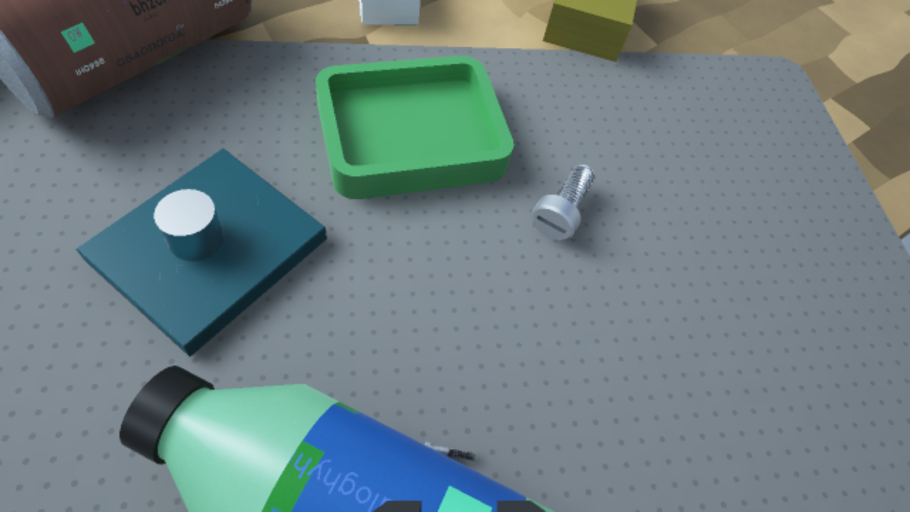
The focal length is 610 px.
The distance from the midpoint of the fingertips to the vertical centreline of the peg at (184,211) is 16.3 cm.
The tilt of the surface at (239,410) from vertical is 55°.
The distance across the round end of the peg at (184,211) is 2.3 cm.
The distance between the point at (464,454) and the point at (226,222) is 14.4 cm.
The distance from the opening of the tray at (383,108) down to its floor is 1.2 cm.
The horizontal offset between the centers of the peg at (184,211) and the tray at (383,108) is 12.2 cm.
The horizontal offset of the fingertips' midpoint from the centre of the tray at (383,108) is 21.0 cm.
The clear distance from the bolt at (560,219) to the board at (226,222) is 9.8 cm.
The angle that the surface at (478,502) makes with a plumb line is 57°.
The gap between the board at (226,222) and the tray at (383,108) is 2.3 cm.
